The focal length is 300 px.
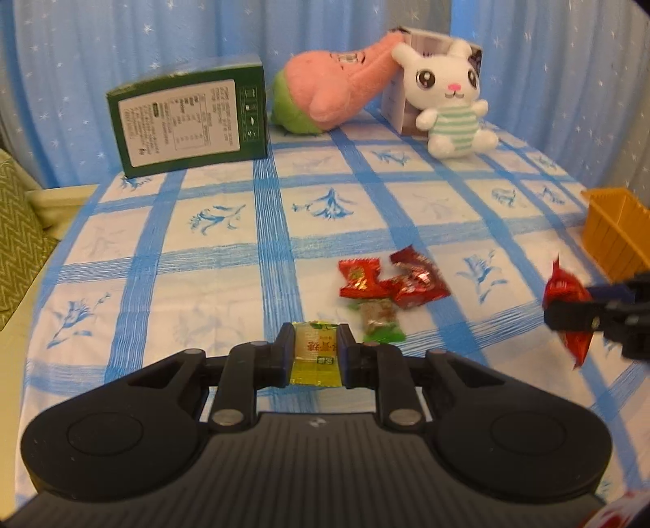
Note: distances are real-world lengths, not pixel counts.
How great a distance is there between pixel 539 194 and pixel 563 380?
1.010 feet

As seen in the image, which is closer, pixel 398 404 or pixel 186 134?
pixel 398 404

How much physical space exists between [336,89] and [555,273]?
366 mm

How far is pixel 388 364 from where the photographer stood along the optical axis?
0.284ft

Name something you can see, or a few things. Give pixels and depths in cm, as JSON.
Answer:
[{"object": "pink plush", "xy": [337, 89], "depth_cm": 38.5}, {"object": "green-ended candy", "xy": [380, 321], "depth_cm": 19.9}, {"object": "blue checked tablecloth", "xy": [219, 260], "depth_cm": 25.1}, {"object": "white bunny plush", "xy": [451, 102], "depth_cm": 36.3}, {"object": "green box", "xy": [191, 122], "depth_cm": 33.2}, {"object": "grey carton", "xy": [423, 45], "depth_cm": 37.4}]

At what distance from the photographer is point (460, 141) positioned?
0.389m

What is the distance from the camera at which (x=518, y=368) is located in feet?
0.592

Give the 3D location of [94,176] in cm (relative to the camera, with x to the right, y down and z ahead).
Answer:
(-78.4, -28.2, 83.2)

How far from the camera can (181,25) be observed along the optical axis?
50.5 centimetres

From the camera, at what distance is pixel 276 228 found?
0.283 metres

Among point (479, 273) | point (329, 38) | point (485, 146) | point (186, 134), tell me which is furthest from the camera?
point (329, 38)

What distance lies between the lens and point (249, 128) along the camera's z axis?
357 mm

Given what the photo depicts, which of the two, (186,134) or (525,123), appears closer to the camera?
(186,134)

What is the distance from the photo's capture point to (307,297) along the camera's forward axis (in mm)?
227

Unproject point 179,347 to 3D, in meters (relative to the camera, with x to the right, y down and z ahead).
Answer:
(-0.095, 0.063, 0.190)

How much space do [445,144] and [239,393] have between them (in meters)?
0.423

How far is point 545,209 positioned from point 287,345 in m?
0.413

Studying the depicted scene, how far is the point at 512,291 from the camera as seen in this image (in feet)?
0.768
